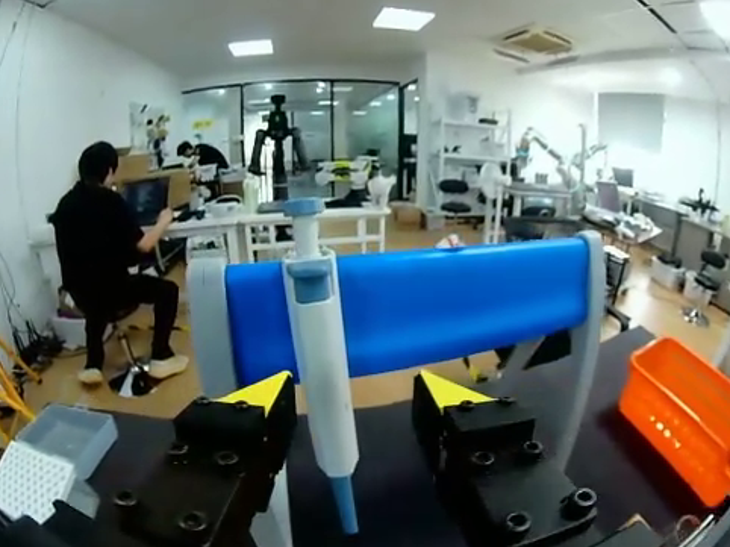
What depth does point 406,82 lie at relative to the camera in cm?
487.2

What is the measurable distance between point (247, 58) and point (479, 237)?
4.388 metres

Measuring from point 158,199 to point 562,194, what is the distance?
334.8cm

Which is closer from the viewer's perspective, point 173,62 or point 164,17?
point 164,17

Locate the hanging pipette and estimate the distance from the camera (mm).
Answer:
(314, 347), 140 mm

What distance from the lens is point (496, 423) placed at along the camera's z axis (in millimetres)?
74

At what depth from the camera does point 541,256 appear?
0.667 ft

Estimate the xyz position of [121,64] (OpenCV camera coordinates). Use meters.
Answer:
(-2.810, -2.389, 2.312)

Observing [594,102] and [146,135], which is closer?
[146,135]

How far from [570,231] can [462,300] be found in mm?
1293

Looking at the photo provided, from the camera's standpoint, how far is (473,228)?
4178 millimetres

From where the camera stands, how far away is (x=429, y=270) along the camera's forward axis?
0.603 ft

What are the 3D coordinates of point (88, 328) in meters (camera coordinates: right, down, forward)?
(-1.469, 0.321, 1.232)

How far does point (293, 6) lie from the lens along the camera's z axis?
7.890 ft

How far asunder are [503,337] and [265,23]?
4079 millimetres

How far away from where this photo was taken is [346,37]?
3.464 m

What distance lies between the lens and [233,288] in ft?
0.514
